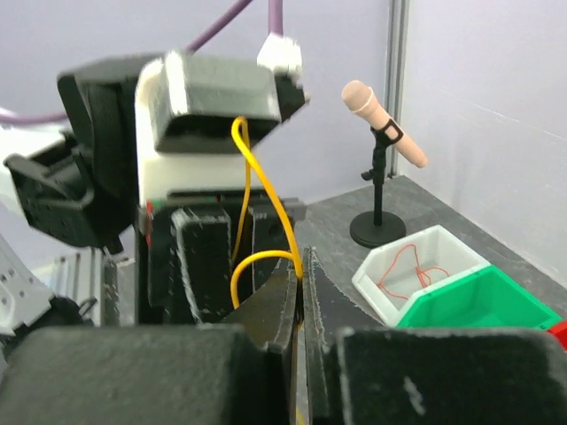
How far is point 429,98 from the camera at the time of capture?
81.2 cm

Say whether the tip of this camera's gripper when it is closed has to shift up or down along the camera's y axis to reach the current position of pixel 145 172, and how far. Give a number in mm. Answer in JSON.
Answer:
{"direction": "up", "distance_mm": 35}

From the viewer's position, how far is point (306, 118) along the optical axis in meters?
0.872

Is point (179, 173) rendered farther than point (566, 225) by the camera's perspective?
No

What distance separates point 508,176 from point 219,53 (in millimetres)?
587

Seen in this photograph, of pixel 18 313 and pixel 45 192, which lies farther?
pixel 18 313

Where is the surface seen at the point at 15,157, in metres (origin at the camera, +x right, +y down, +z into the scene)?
(-0.183, -0.038, 0.270)

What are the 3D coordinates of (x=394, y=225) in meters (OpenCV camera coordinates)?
(0.230, 0.026, 0.776)

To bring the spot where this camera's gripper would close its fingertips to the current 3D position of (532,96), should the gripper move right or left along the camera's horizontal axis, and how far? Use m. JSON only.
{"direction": "right", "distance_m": 0.392}

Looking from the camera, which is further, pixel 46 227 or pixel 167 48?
pixel 167 48

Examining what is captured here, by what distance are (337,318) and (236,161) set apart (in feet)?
0.383

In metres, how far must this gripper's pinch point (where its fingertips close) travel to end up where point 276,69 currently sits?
0.076

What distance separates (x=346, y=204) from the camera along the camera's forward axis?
882mm

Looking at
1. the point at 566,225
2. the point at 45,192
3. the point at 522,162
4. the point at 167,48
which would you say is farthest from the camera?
the point at 167,48

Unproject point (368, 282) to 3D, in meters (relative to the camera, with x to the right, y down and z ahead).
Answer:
(0.139, 0.115, 0.620)

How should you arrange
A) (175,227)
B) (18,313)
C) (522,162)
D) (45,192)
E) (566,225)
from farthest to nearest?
(522,162) > (566,225) > (18,313) > (45,192) > (175,227)

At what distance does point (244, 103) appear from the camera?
0.142 metres

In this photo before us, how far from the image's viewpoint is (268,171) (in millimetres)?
906

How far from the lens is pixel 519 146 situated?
634 millimetres

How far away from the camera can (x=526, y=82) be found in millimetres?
591

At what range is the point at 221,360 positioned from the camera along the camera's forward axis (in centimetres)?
3.2

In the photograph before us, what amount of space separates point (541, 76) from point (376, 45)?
0.372 meters

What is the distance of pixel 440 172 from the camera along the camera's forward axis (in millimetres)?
844

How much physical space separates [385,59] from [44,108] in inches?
27.29

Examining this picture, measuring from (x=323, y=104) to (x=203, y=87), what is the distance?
76.8 centimetres

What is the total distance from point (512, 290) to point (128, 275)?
67.7 cm

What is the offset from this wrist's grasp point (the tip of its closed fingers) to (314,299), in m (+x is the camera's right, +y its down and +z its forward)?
(0.000, 0.004, -0.056)
